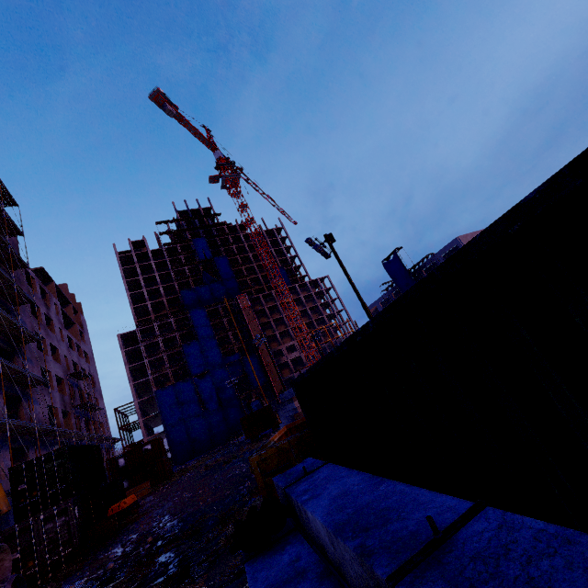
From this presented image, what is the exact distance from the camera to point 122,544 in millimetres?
12852

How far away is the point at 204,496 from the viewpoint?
13688mm

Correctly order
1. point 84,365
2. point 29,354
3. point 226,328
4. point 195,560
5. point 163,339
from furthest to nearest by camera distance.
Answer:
point 226,328
point 163,339
point 84,365
point 29,354
point 195,560

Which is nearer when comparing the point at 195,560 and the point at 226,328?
the point at 195,560

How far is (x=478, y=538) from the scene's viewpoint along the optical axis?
1229mm

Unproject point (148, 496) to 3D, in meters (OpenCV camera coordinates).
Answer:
(-13.45, 18.71, 27.16)

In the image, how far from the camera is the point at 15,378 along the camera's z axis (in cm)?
2239

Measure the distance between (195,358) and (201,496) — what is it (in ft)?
192

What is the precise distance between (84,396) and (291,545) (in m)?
50.8

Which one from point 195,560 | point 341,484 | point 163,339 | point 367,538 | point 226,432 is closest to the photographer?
point 367,538

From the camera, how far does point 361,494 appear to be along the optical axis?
2180 millimetres

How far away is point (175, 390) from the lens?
6488 centimetres

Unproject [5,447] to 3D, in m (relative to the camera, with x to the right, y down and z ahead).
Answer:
(-19.61, 10.44, 19.95)

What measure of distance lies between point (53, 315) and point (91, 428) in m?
16.3

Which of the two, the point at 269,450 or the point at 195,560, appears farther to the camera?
the point at 195,560

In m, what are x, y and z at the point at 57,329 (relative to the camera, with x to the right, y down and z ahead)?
(-31.08, 4.65, 38.62)

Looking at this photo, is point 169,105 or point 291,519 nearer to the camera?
point 291,519

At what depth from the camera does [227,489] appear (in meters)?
13.4

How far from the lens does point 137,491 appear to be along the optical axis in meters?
29.1

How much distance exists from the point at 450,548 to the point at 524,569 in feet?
1.01

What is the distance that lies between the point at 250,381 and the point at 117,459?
3705cm

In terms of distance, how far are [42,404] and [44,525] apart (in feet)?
55.4

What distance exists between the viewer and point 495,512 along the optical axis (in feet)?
4.38
